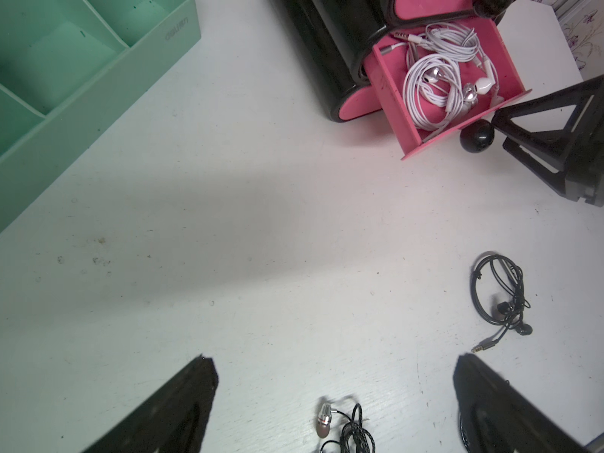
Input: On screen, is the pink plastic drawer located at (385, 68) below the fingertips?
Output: No.
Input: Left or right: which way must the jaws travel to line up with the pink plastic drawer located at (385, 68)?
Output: Right.
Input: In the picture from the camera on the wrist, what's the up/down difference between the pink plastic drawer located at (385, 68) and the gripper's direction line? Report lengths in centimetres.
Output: 10.0 cm up.
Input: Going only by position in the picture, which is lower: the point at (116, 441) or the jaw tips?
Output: The point at (116, 441).
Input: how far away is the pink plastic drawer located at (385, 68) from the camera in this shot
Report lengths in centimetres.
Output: 20.9 cm.
